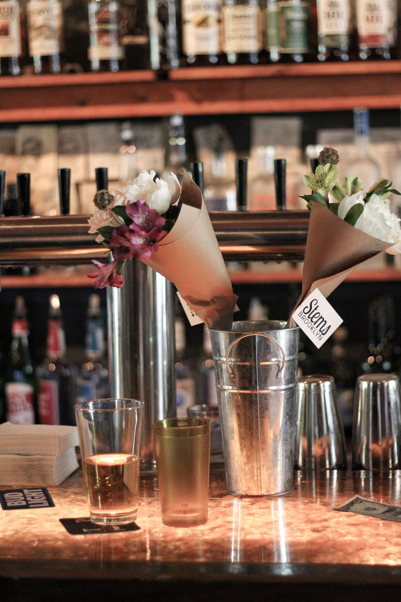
Ignore everything else; how wide is the flower bouquet at column 165, row 242, in centimeters? Number only.
16
The gold tinted cup, length end to end, in centimeters? Number only.
13
Jaw opening for the gold tinted cup, in centimeters? Number only.
6
How big is the galvanized metal bucket along its longest side, in centimeters? Number only.
22
Please identify which of the liquor bottle at column 55, row 374 and the galvanized metal bucket is nearest the camera.
galvanized metal bucket
I'm curious how long the small glass tumbler at column 111, row 457 is. In centimeters, please. Number only.
15
Between the gold tinted cup at column 183, row 469 and the brown kraft paper wrapper at column 196, row 261, what's the distance, in centimeters? Number only.
26
I'd like the distance from the camera to the brown kraft paper wrapper at column 196, row 261. In centimeters, please. Number only.
139
